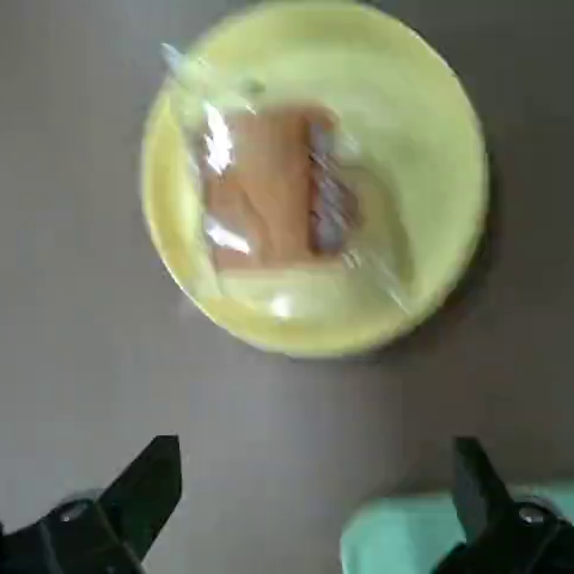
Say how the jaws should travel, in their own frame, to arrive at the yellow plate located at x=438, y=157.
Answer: 5.8 cm right, 11.2 cm up and 11.3 cm forward
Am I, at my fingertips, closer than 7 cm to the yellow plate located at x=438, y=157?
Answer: No
